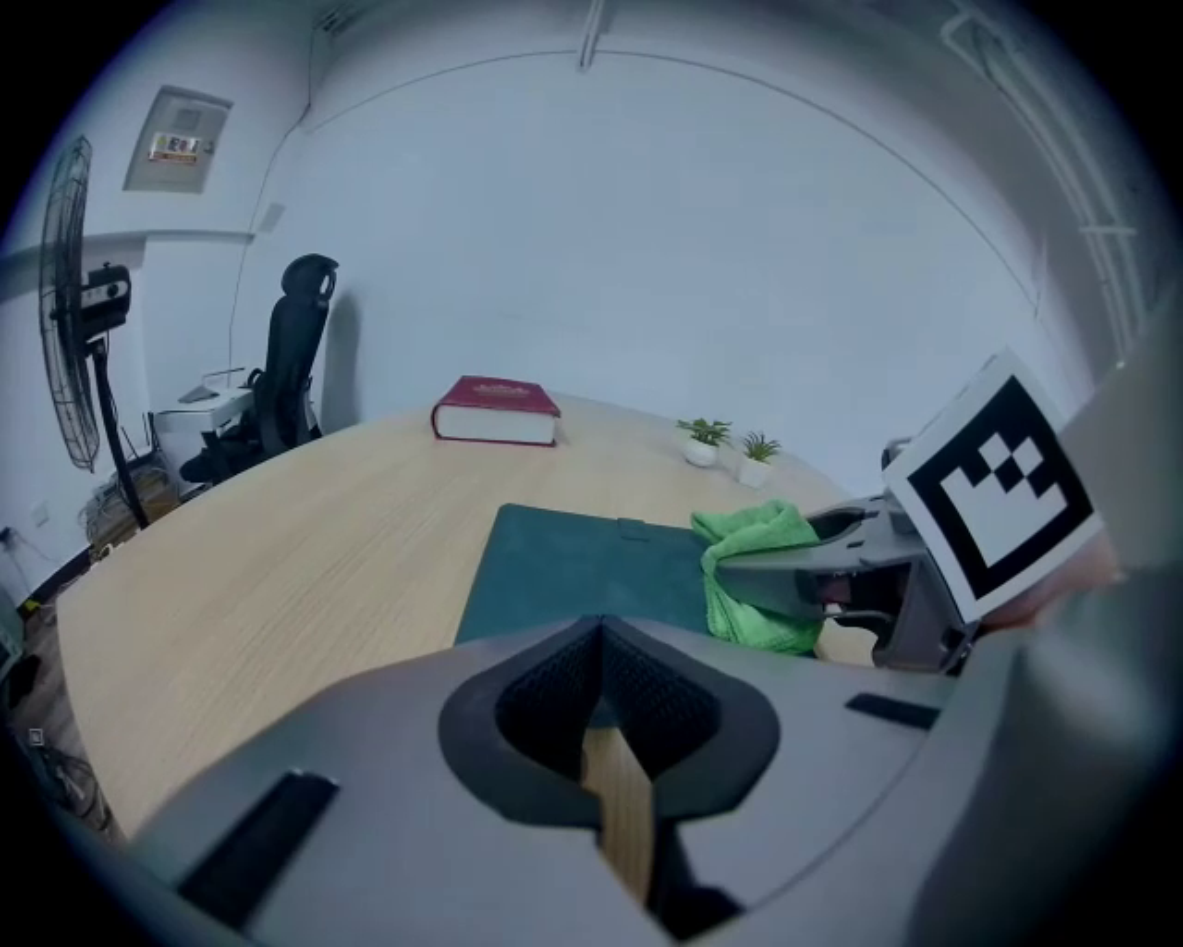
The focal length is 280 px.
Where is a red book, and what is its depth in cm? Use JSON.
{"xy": [494, 411], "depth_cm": 35.6}
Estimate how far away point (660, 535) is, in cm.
21.9
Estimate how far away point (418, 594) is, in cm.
14.4
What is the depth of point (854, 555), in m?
0.093
